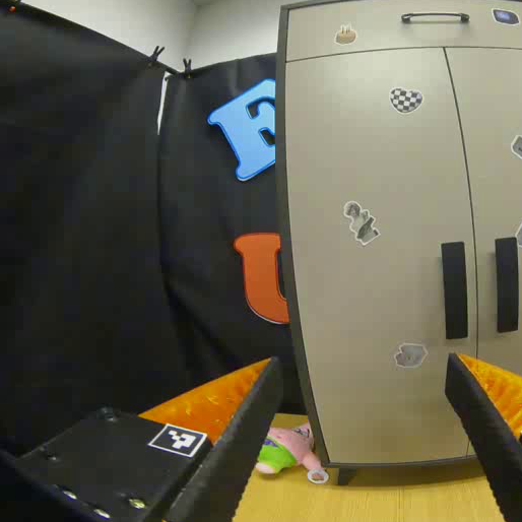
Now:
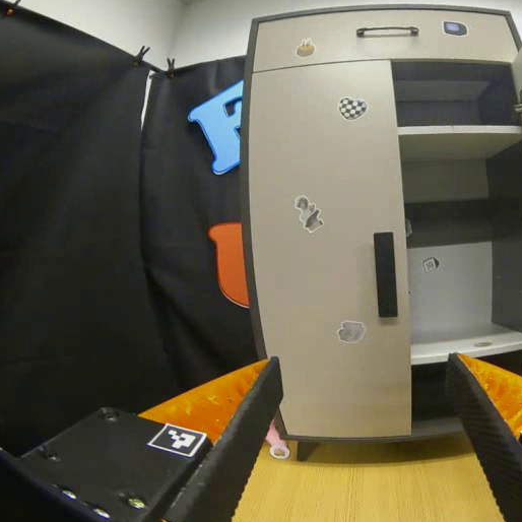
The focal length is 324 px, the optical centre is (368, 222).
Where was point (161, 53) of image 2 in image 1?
[177, 54]
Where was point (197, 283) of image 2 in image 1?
[222, 298]
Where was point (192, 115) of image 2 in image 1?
[212, 117]
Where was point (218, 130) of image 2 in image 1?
[241, 133]
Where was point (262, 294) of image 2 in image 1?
[304, 310]
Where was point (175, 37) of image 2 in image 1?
[189, 38]
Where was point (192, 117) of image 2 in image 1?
[212, 120]
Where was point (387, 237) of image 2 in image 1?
[457, 247]
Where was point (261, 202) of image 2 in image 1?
[301, 209]
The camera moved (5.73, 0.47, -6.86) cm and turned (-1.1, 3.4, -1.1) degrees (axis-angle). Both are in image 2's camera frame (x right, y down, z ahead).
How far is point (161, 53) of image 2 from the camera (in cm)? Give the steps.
Match in image 1: (177, 54)
Lens distortion: too large to triangulate
Depth by eye ≈ 123.3 cm
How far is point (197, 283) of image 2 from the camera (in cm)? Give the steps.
Match in image 1: (222, 298)
Lens distortion: too large to triangulate
Depth by eye ≈ 95.1 cm
